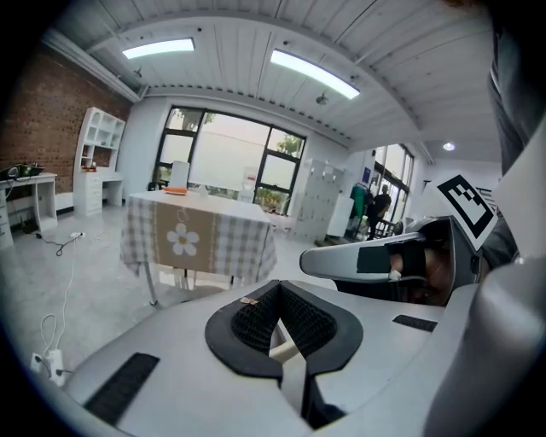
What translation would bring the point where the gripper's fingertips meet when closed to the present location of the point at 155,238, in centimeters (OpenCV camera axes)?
(-64.0, 5.5, 42.3)

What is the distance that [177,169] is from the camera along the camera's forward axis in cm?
83.5

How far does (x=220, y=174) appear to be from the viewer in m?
2.905

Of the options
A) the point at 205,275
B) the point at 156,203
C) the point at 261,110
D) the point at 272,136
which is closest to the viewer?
the point at 156,203

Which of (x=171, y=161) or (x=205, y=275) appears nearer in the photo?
(x=205, y=275)

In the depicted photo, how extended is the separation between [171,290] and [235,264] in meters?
0.764

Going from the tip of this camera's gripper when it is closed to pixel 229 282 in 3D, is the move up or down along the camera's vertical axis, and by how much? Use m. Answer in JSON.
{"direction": "down", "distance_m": 0.587}

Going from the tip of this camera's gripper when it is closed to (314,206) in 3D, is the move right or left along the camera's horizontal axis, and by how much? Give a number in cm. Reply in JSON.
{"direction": "right", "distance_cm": 85.7}

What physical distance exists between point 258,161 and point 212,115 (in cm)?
170.1

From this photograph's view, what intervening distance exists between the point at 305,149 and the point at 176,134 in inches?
129.86

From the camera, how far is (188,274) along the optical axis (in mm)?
1085

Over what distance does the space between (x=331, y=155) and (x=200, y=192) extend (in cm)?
329.7

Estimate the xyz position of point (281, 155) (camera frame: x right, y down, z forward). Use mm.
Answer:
(151, -1588, 3078)

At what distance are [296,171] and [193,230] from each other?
310.4 cm

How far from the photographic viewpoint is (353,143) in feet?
9.668

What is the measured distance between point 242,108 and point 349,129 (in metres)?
2.584

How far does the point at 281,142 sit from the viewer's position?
9.837 ft

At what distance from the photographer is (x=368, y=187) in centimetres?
346.0

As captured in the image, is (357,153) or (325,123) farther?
(357,153)

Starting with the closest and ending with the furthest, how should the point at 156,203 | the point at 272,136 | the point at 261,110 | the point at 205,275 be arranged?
the point at 156,203
the point at 205,275
the point at 261,110
the point at 272,136

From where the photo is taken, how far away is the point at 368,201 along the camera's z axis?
125.03 inches

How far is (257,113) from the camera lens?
2.482 metres

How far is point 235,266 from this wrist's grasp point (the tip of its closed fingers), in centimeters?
66.9

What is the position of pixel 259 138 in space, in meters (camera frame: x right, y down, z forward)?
(-0.383, -1.981, 2.894)

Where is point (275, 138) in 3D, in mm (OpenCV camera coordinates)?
(21, -2014, 2953)

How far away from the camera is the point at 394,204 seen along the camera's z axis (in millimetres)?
4343

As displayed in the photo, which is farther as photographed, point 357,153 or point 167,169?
point 357,153
